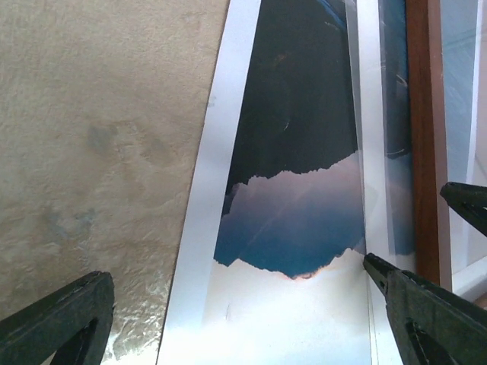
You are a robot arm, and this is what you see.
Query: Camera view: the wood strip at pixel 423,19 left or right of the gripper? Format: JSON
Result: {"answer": "right"}
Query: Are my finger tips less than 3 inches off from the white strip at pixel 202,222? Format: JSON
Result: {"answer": true}
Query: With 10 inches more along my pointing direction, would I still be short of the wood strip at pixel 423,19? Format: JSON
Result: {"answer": false}
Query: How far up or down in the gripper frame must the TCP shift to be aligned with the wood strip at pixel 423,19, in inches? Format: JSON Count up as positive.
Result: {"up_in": 3}
